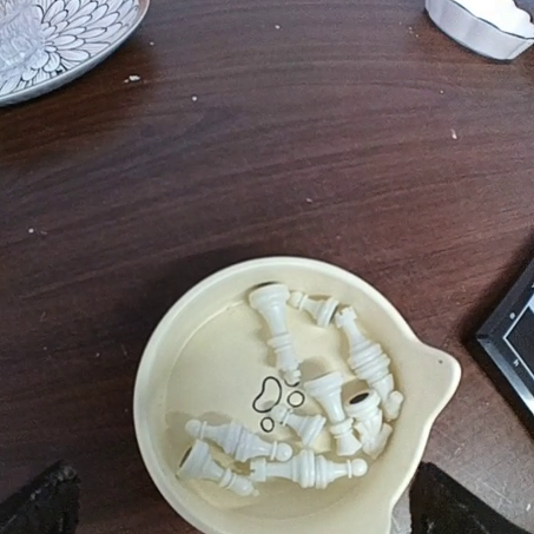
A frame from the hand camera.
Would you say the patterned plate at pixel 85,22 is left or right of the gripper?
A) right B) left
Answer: B
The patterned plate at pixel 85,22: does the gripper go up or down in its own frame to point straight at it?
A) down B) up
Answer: B
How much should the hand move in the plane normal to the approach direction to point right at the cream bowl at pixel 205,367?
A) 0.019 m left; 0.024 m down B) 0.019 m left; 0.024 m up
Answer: A
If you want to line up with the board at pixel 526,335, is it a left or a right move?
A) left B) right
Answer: B
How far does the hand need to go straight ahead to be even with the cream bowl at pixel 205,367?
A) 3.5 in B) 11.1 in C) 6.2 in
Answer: A
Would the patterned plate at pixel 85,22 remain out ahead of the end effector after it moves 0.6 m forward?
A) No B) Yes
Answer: A
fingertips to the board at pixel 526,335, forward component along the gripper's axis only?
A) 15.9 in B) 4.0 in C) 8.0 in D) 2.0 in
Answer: B
